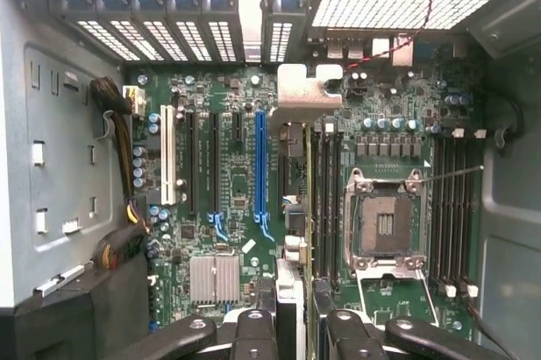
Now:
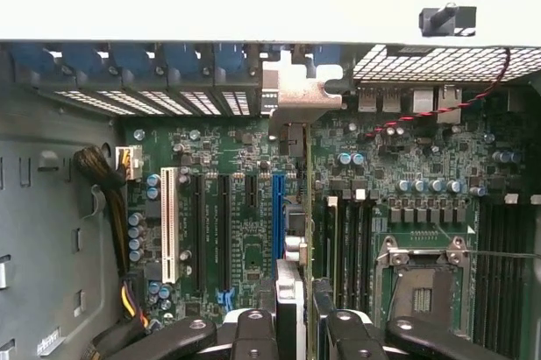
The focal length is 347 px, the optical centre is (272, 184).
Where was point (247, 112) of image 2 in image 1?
[233, 57]
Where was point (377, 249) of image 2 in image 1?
[346, 179]
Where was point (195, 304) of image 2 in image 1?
[190, 226]
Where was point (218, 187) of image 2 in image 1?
[209, 124]
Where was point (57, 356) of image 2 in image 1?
[77, 240]
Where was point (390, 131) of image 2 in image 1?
[355, 76]
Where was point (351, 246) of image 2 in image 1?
[323, 176]
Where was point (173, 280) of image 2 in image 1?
[170, 202]
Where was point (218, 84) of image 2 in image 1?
[205, 12]
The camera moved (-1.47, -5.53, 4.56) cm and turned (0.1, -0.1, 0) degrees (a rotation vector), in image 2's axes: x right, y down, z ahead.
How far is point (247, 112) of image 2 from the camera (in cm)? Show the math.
Match in image 1: (233, 57)
Lens distortion: small
With the camera's turn undone = (233, 57) rotated by (-0.1, 0.1, 0) degrees = (234, 58)
Shift in y = 58 - 112 = -54 px
Pixels from centre = 58 - 184 = -126 px
Depth = (focal length * move down - pixels from centre * move ahead) / shift = (347 * (-5.53) - (-126) * 4.56) / (-54) = (-1918.91 - (-574.56)) / (-54) = -1344.35 / (-54) = 24.9 cm
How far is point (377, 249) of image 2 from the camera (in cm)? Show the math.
Match in image 1: (346, 179)
Lens distortion: small
With the camera's turn undone = (346, 179) rotated by (-0.1, 0.1, 0) degrees = (347, 180)
Shift in y = 180 - 249 = -69 px
Pixels from centre = 180 - 184 = -4 px
Depth = (focal length * move down - pixels from centre * move ahead) / shift = (347 * (-5.53) - (-4) * 4.56) / (-69) = (-1918.91 - (-18.24)) / (-69) = -1900.67 / (-69) = 27.5 cm
